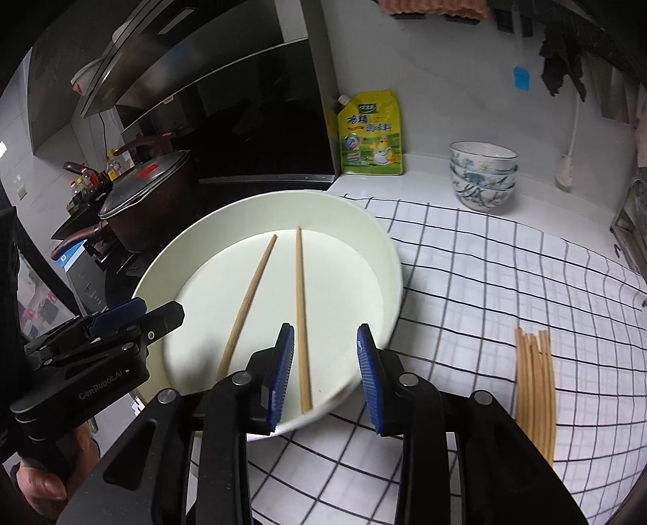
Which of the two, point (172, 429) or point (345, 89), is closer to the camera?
point (172, 429)

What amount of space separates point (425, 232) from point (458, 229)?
5.1 centimetres

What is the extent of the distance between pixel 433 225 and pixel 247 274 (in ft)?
0.856

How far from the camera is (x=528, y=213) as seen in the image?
326mm

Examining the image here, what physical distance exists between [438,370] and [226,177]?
2.127 feet

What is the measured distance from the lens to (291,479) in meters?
0.154

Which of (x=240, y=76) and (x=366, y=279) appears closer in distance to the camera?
(x=366, y=279)

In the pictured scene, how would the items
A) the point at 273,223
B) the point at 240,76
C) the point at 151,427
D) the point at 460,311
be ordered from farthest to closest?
the point at 240,76 → the point at 273,223 → the point at 460,311 → the point at 151,427

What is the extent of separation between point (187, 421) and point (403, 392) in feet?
0.238

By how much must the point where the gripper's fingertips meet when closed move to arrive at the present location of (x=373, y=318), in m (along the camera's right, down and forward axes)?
(0.044, 0.004, 0.099)

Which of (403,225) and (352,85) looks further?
(352,85)

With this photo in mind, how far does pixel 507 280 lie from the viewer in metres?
0.250

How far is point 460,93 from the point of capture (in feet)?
0.995

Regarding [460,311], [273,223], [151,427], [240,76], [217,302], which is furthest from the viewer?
[240,76]

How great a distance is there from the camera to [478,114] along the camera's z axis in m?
0.314

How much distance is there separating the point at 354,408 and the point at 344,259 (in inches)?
6.39

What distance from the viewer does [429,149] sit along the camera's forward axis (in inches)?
16.31

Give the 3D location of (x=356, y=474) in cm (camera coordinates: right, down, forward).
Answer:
(2.5, 16.2, 15.3)

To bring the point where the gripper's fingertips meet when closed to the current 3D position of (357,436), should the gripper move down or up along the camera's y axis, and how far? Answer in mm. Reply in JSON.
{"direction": "down", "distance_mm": 99}

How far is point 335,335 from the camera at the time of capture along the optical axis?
0.224m

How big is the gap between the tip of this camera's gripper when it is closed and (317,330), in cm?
10.3

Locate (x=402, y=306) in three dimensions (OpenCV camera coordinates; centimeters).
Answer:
(8.4, 3.4, 25.7)

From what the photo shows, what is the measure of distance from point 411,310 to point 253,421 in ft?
0.717

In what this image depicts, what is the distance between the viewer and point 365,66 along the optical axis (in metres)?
0.339

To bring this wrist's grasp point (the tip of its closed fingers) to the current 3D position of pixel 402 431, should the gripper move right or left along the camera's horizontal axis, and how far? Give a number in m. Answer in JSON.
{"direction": "right", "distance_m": 0.024}

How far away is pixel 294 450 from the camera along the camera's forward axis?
17.5cm

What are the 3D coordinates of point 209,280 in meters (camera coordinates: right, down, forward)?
(-0.152, 0.007, 0.302)
